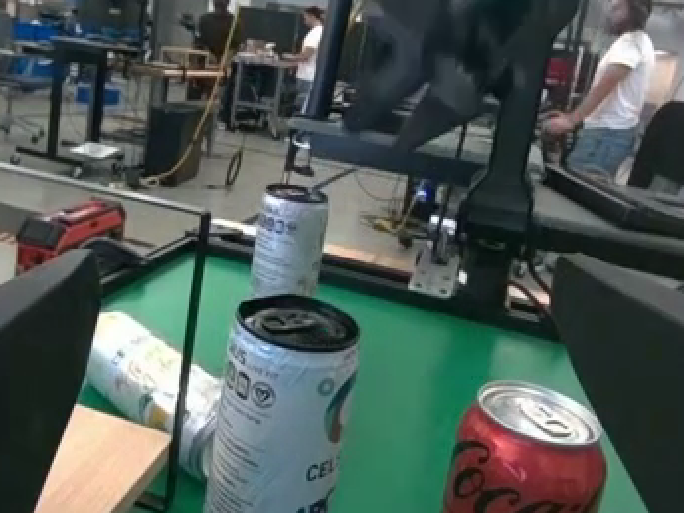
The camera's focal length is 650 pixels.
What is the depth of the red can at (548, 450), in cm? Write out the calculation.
True size ≈ 6.3 cm
Opposite edges: (454, 450), (601, 450)
Size in pixels = 601 - 454 = 147 px
Distance = focal length × true size / size in pixels = 650 × 6.3 / 147 = 27.9 cm
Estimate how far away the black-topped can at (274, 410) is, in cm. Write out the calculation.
True size ≈ 5.3 cm
Opposite edges: (219, 401), (344, 422)
Size in pixels = √((344 - 219)² + (422 - 401)²) = 127 px
Distance = focal length × true size / size in pixels = 650 × 5.3 / 127 = 27.1 cm
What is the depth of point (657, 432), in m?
0.083
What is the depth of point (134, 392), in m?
0.418
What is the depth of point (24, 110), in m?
5.388
